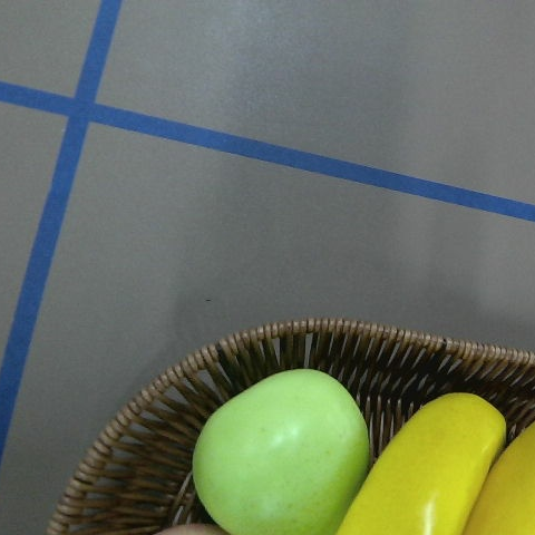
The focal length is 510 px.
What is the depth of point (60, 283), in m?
0.248
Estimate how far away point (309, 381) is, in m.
0.210
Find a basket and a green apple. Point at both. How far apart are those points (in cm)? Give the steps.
Basket: pixel (132, 482), depth ≈ 22.4 cm
Green apple: pixel (280, 457), depth ≈ 18.9 cm
Difference in the image plane ≈ 7.2 cm
Depth difference = 22.4 - 18.9 = 3.5 cm
Distance = √(difference in the image plane² + depth difference²) = √(7.2² + 3.5²) = 8.0 cm
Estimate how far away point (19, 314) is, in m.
0.242
